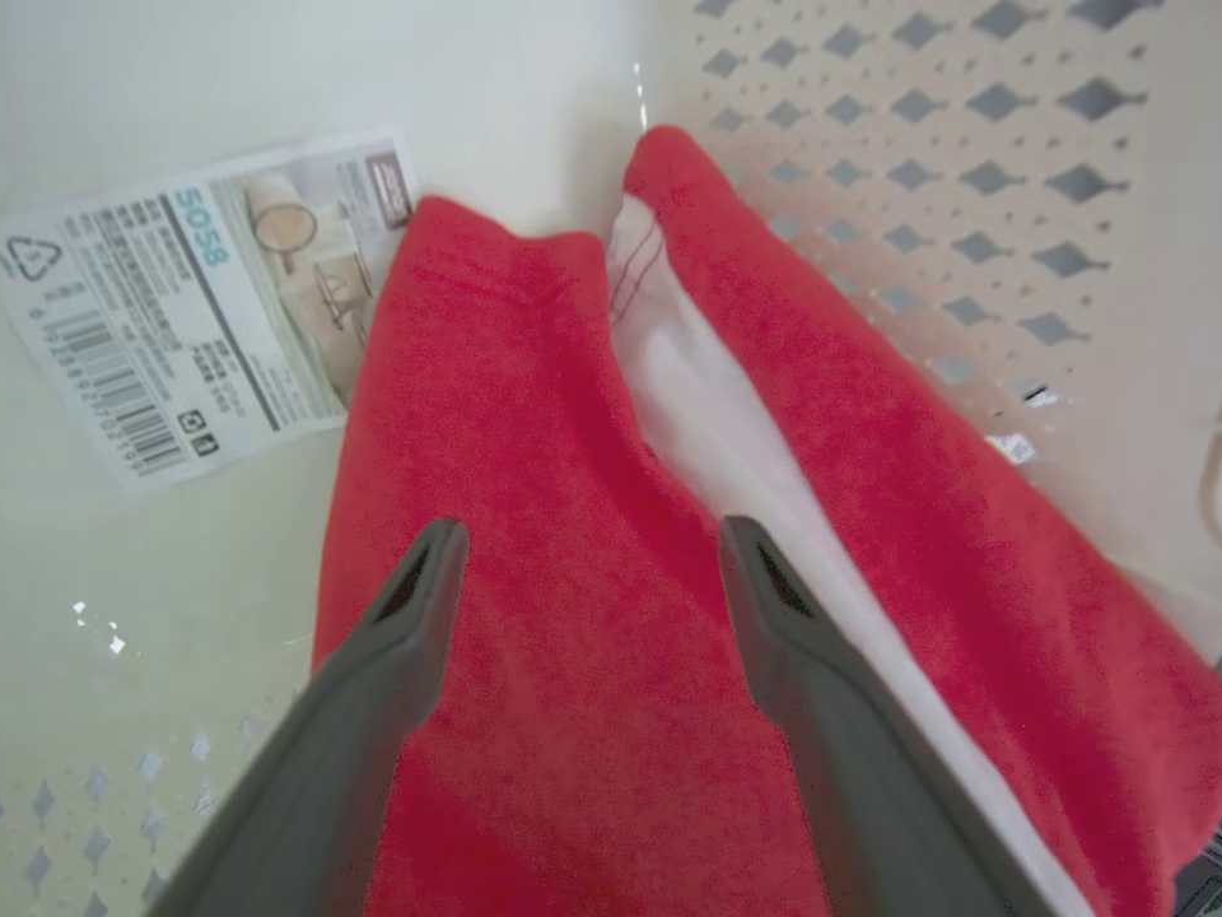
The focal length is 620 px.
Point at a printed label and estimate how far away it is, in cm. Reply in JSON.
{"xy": [182, 305], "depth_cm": 13.7}
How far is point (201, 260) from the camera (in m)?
0.135
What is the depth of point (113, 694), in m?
0.164
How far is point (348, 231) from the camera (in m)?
0.147
